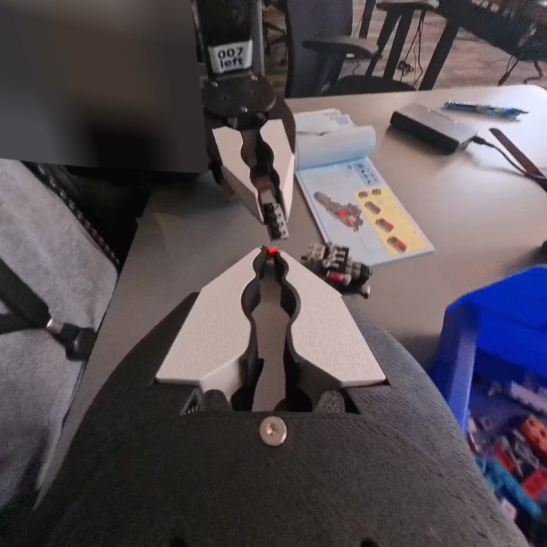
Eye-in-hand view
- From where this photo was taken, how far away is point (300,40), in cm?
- 84.5 cm.
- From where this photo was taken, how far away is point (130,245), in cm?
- 32.5 cm.
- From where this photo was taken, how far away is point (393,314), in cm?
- 24.3 cm.
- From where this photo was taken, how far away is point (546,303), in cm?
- 16.3 cm.
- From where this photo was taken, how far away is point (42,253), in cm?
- 21.0 cm.
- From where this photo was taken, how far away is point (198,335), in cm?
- 7.7 cm.
